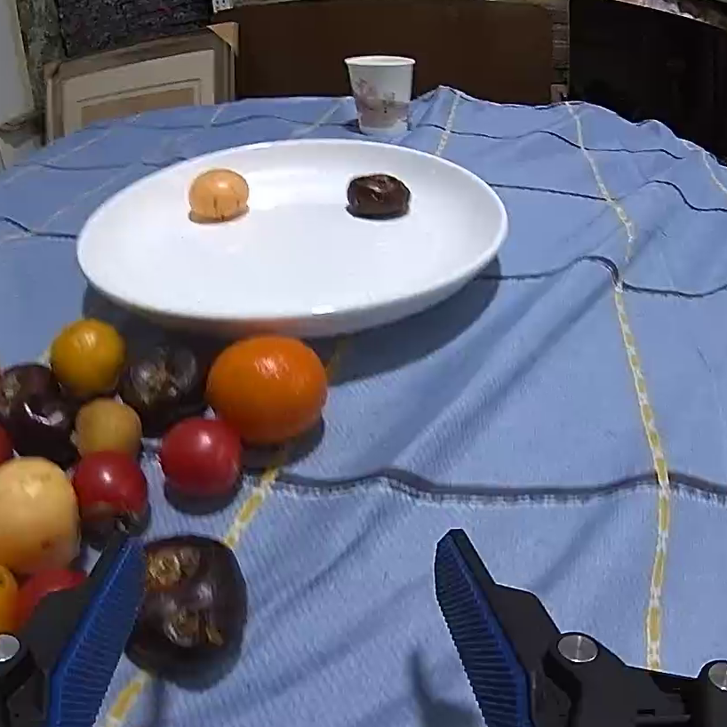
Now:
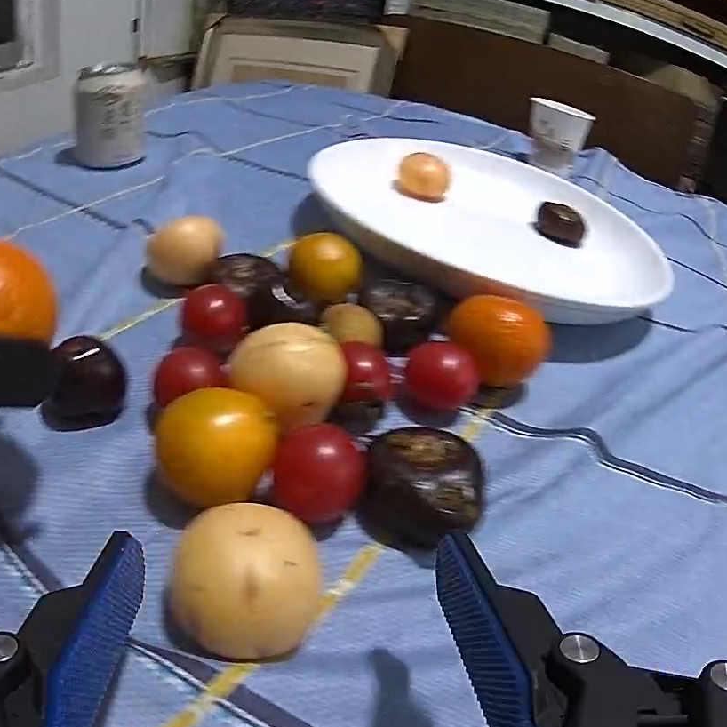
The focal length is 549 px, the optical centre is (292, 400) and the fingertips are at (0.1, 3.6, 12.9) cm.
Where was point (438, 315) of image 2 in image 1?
[202, 379]
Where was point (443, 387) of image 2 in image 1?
[202, 472]
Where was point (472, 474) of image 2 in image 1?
[221, 583]
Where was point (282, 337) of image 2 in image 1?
[8, 483]
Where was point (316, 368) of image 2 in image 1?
[41, 509]
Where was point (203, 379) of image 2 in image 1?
out of view
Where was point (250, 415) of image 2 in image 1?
out of view
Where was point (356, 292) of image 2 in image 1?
[121, 375]
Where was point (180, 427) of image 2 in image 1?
out of view
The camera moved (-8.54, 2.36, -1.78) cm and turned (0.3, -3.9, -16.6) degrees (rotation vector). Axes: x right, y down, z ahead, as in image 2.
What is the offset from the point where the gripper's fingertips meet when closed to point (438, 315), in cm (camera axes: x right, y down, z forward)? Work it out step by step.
In image 1: (202, 379)
Lens distortion: small
Without the rotation = (202, 379) rotated by (-0.3, 3.9, 16.6) degrees = (249, 363)
Parallax in x = 249 - 438 = -189 px
Pixels from centre = 249 - 292 = -43 px
Depth = (focal length * move right - pixels from centre * move ahead) / parallax = (549 * (-8.54) - (-43) * (-1.78)) / (-189) = (-4688.46 - 76.54) / (-189) = -4765 / (-189) = 25.2 cm
Right of the camera: about 6.9 cm
Down from the camera: about -4.0 cm
From the fingertips = (right, down, depth) - fingertips = (6.9, -4.0, 25.2) - (0.1, 3.6, 12.9) = (6.8, -7.6, 12.3) cm
Would closing now pinch that exact spot? no
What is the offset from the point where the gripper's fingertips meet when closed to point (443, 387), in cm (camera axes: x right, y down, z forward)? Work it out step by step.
In image 1: (202, 472)
Lens distortion: small
Without the rotation = (202, 472) rotated by (-0.3, 3.9, 16.6) degrees = (222, 451)
Parallax in x = 222 - 443 = -221 px
Pixels from centre = 222 - 292 = -70 px
Depth = (focal length * move right - pixels from centre * move ahead) / parallax = (549 * (-8.54) - (-70) * (-1.78)) / (-221) = (-4688.46 - 124.6) / (-221) = -4813.06 / (-221) = 21.8 cm
Right of the camera = (x - centre x) * depth / focal length = (443 - 292) * 21.8 / 549 = 6.0 cm
Down from the camera = (y - centre y) * depth / focal length = (387 - 400) * 21.8 / 549 = -0.5 cm
From the fingertips = (right, down, depth) - fingertips = (6.0, -0.5, 21.8) - (0.1, 3.6, 12.9) = (5.9, -4.1, 8.9) cm
Would closing now pinch that exact spot? no
